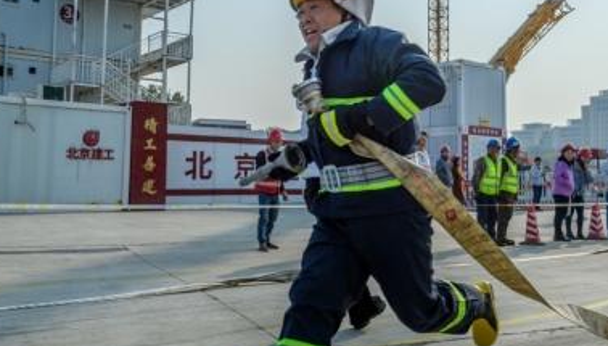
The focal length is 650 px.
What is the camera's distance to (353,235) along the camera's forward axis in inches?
96.4

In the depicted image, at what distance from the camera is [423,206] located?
2.44m

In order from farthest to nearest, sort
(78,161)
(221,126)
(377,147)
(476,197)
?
(221,126) → (78,161) → (476,197) → (377,147)

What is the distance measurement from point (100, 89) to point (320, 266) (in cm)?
2739

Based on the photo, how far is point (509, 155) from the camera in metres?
10.8

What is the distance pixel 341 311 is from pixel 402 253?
0.31m

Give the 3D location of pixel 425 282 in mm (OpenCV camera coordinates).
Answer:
(463, 416, 2454)

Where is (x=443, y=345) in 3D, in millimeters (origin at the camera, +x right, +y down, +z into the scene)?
(818, 1009, 3780)

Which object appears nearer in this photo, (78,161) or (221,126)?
(78,161)

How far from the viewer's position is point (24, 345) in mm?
3907

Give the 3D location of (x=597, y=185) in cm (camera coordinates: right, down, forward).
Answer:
(618, 27, 1339)

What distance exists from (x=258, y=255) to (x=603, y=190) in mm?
8179

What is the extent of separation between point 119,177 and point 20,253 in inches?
431

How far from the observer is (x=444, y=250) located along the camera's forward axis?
31.4 feet

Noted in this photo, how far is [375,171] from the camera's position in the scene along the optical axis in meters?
2.46

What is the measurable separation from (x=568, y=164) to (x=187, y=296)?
8686mm

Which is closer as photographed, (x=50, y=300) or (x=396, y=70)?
(x=396, y=70)

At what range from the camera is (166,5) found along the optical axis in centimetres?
3039

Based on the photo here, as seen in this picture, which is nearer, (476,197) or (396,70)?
(396,70)

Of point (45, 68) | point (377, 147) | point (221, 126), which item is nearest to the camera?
point (377, 147)

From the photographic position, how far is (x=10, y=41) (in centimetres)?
3005

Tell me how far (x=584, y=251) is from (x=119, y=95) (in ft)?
76.2

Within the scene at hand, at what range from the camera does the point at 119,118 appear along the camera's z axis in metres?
19.3
